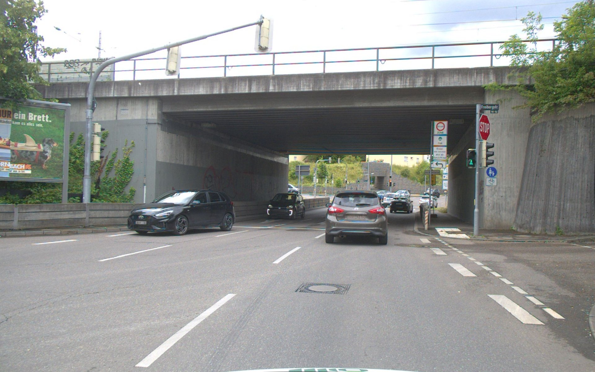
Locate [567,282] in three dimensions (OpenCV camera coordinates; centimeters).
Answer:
(442, 158, 833)

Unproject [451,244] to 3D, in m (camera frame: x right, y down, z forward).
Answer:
(4.31, 1.69, 14.49)

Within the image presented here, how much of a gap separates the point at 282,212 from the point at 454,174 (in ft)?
49.6

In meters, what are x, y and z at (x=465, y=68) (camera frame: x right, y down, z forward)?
(6.85, -4.60, 21.01)

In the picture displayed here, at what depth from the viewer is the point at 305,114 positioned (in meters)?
23.9

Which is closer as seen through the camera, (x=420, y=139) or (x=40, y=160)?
(x=40, y=160)

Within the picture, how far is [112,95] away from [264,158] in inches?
682

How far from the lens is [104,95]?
77.8 feet

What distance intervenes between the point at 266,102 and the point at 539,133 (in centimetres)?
1135

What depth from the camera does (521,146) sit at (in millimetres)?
19798

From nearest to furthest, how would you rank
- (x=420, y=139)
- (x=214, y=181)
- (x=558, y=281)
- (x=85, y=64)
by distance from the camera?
(x=558, y=281) < (x=85, y=64) < (x=214, y=181) < (x=420, y=139)

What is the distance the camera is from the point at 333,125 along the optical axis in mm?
27032

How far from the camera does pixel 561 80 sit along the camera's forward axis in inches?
668

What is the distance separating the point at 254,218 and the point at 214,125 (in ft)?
17.9

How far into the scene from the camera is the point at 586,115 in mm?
16891

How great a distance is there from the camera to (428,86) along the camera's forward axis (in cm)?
2037

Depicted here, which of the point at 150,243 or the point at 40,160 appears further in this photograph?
the point at 40,160

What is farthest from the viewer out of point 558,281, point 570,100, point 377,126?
point 377,126

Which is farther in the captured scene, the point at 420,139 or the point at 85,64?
the point at 420,139

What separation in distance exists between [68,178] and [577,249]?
1736cm

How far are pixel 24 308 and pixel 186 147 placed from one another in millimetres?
20661

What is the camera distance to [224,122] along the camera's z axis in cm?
2643

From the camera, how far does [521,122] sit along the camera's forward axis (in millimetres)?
19845
